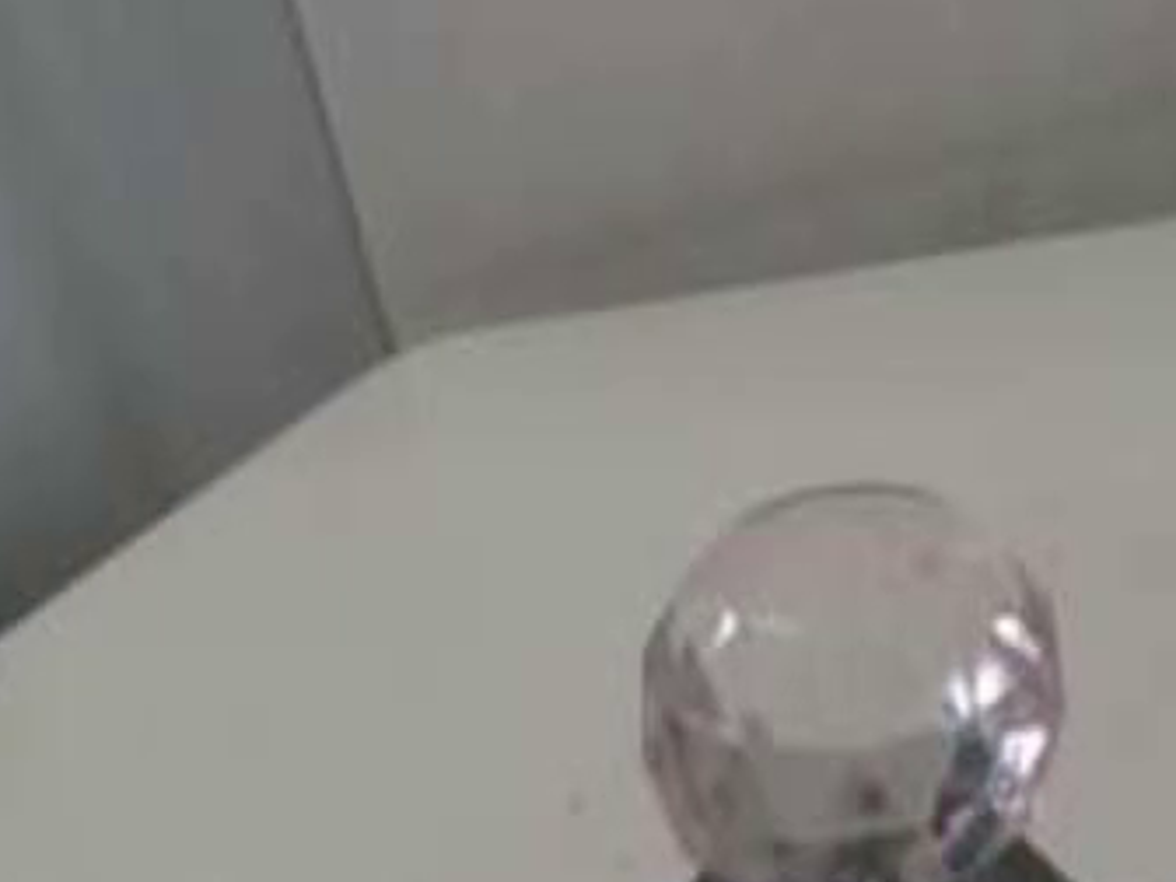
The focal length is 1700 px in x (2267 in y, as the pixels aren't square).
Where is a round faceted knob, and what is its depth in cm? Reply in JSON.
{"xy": [848, 663], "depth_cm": 10.6}
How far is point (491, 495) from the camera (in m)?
0.495
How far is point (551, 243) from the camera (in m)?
0.664
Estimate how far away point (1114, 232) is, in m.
0.519
